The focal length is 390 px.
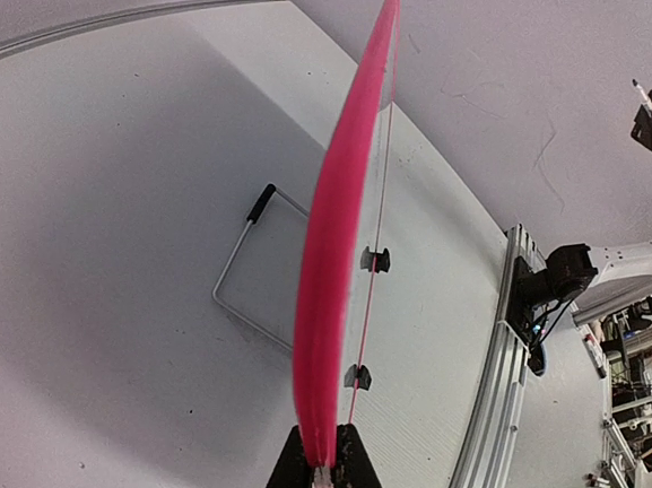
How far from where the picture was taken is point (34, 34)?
323 millimetres

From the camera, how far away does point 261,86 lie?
0.51 m

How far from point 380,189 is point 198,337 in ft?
1.16

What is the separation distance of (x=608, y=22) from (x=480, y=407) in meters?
0.69

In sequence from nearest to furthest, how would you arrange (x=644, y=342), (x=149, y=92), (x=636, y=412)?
(x=149, y=92) → (x=636, y=412) → (x=644, y=342)

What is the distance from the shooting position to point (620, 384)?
93.30 inches

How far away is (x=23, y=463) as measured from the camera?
0.18m

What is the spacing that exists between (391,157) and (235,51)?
0.30 meters

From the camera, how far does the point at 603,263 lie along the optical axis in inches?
21.20

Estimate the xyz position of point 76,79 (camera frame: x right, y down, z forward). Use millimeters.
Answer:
(-272, -178, 332)

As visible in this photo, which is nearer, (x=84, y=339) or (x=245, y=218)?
(x=84, y=339)

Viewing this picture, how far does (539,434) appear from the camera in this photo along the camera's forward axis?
0.53 metres

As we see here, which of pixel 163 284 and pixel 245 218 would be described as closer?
pixel 163 284

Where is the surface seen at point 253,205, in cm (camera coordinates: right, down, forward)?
(-7.7, -4.2, 40.5)

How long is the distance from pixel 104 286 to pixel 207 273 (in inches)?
3.74

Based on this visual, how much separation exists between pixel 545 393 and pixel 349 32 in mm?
817

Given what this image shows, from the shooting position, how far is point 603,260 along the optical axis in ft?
1.77

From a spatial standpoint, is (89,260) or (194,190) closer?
(89,260)

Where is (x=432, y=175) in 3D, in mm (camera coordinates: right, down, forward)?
(195, -126, 683)

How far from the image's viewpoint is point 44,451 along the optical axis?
19.1 centimetres

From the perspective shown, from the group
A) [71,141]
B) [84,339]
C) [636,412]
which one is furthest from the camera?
[636,412]

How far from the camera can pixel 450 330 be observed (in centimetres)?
50.8

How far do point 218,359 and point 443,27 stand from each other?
2.269 feet
